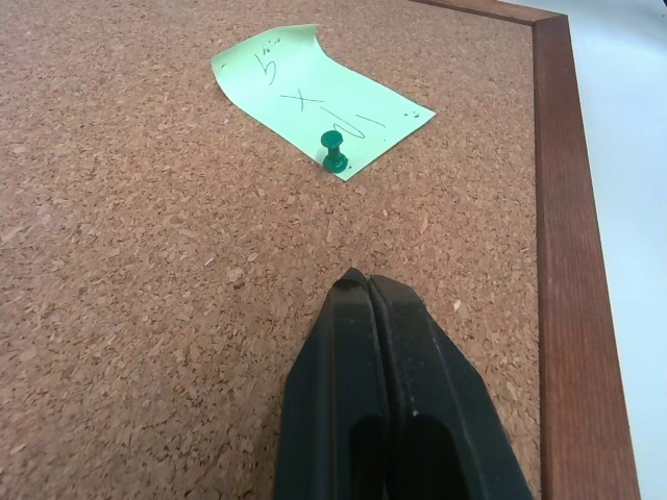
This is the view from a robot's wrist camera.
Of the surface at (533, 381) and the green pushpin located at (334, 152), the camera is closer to the surface at (533, 381).
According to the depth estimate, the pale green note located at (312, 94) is 0.158m from the camera.
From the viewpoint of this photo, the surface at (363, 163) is 0.137m away.
